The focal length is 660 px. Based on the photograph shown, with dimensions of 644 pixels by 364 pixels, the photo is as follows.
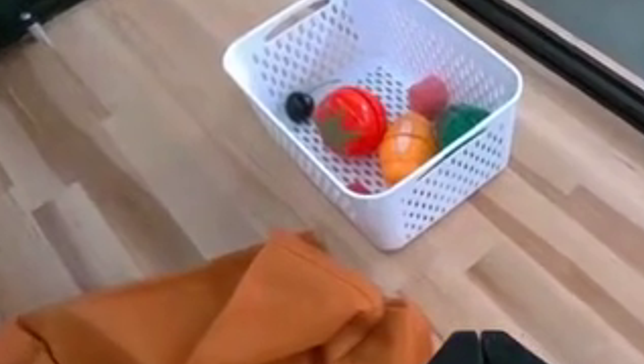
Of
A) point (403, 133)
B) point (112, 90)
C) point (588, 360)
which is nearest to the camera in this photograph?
point (588, 360)

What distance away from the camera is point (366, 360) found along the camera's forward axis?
1.398 ft

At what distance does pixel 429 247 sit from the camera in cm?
47.7

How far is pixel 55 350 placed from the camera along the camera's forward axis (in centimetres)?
47.4

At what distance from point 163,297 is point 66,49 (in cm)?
34.0

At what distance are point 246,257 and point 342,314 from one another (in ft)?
0.327

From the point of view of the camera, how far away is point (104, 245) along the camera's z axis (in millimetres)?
549

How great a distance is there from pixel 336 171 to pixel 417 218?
0.320ft

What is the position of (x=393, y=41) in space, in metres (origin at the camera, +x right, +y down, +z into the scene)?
(0.061, -0.116, 0.563)

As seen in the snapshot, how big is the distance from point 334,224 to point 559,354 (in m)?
0.193

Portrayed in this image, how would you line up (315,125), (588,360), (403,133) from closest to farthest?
(588,360)
(403,133)
(315,125)

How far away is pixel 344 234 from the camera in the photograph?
0.502m

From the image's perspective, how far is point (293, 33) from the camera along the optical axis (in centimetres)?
54.6

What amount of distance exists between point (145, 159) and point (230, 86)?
0.100 meters

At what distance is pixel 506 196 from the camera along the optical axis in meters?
0.486

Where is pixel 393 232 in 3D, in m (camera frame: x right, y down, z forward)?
(0.050, 0.035, 0.458)

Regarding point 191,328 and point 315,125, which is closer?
point 191,328

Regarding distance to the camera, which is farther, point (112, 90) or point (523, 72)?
point (112, 90)

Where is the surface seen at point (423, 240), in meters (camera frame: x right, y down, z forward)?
(0.075, 0.043, 0.481)

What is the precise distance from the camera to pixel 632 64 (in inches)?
63.79

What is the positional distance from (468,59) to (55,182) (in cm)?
36.1

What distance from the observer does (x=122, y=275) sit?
52.7cm

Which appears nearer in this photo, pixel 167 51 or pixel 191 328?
pixel 191 328
